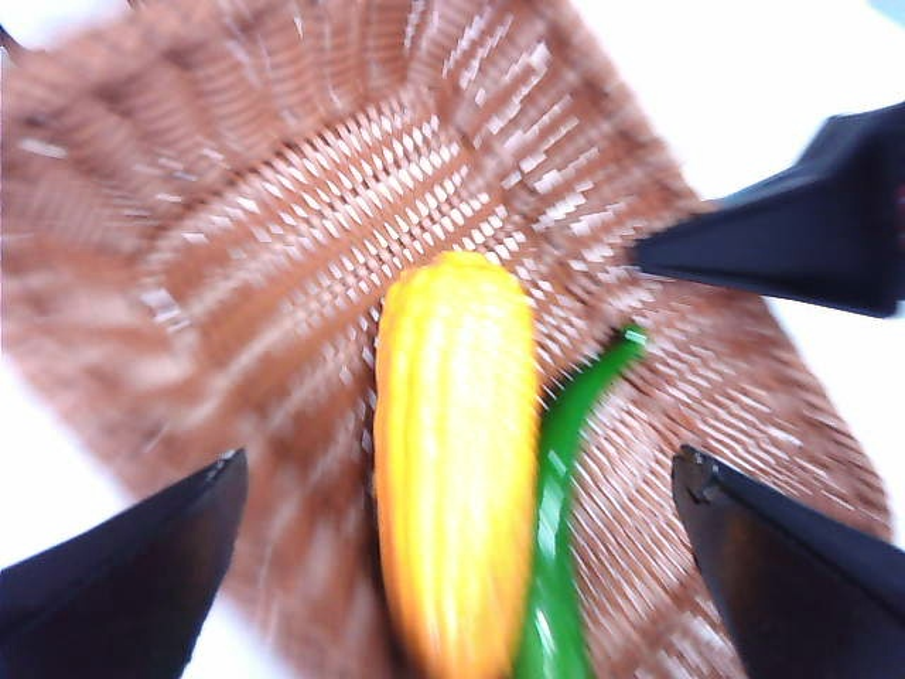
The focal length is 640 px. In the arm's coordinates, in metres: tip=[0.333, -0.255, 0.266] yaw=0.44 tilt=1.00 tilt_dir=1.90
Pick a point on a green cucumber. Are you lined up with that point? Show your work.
Green cucumber: pixel (566, 480)
Spot straight below the gripper: (421, 577)
Offset right in the picture ~ 0.052 m
Offset up in the picture ~ 0.040 m
Picture right, in the arm's axes = (cos(yaw), sin(yaw)) = (cos(0.44), sin(0.44)) = (0.905, 0.426)
Picture up, in the arm's axes = (-sin(yaw), cos(yaw)) = (-0.426, 0.905)
Move = offset right * picture right + offset up * picture up = 0.052 * (0.905, 0.426) + 0.040 * (-0.426, 0.905) = (0.030, 0.058) m
Target = tip + move = (0.333, -0.255) + (0.030, 0.058) = (0.363, -0.197) m
Distance to move = sqrt(0.030**2 + 0.058**2) = 0.065 m
Lined up (within 0.02 m)? 0.065 >= 0.02, so no
